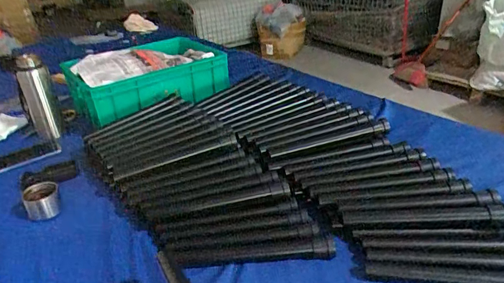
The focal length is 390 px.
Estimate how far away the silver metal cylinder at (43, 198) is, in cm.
71.8
